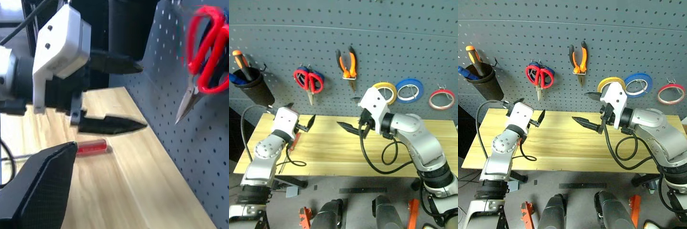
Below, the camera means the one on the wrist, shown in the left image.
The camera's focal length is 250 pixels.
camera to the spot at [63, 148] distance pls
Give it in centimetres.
9.6 cm
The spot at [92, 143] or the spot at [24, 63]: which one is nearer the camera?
the spot at [24, 63]
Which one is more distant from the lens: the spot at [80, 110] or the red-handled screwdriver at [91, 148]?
the red-handled screwdriver at [91, 148]
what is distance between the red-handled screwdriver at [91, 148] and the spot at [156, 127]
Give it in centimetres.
14.1 cm
